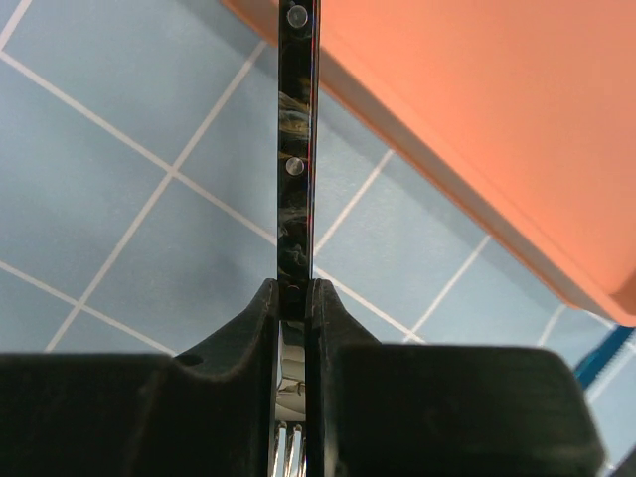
The surface at <131, 249> lies at roughly 191 millimeters from the camera.
In this photo, of the surface at <54, 430> and the surface at <471, 156>, the more distant one is the surface at <471, 156>.
The surface at <173, 335> sits 207 millimeters from the camera.
The surface at <297, 327> appears at a camera distance of 139 millimeters.
The surface at <427, 328> appears at a camera distance of 239 millimeters.
The surface at <180, 231> sits 193 millimeters from the camera.
